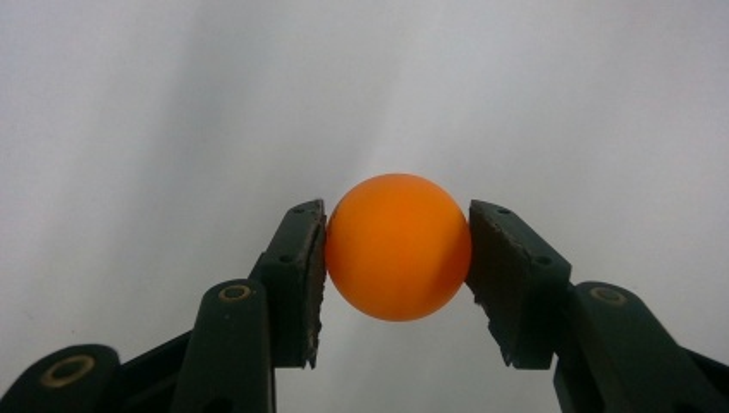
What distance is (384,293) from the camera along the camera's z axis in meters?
0.082

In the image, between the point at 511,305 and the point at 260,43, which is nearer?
the point at 511,305

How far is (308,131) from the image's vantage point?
20.0 cm

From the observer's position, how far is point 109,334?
21.0 centimetres

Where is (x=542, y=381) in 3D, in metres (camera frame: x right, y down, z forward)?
(0.098, 0.096, 0.204)

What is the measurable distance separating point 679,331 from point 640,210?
7.0 cm

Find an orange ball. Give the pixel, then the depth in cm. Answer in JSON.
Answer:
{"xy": [398, 248], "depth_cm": 8.0}

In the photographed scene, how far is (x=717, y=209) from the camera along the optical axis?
0.197 m

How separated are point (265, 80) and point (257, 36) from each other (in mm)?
23

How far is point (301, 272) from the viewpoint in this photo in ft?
0.228

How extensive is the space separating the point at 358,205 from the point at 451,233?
2.2 cm

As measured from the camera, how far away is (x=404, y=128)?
19.9 cm

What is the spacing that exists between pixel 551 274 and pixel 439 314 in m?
0.148

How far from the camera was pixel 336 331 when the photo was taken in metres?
0.206

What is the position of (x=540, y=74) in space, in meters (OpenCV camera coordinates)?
(0.093, -0.070, 0.196)

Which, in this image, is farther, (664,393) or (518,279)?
(518,279)

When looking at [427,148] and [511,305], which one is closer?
[511,305]

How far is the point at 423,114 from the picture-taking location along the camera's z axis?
198 mm
